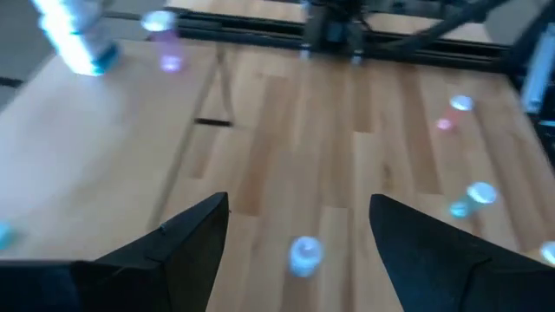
With col = 1 - int(2 * x / width), which index would the pink bottle at (461, 104) get, column 0 or column 1?
Answer:
column 0
To find the pink bottle at (461, 104) in a copy of this photo flipped top-to-bottom, should you look on the left or right?
Answer:
right
To crop the white cap at (480, 191) out of the photo while keeping the pink bottle at (461, 104), which edge should you trim from: top or bottom?
Answer:
bottom
Before grasping, the arm should get the white cap at (480, 191) into the image centre. Should the camera yaw left or right?
Answer:
right
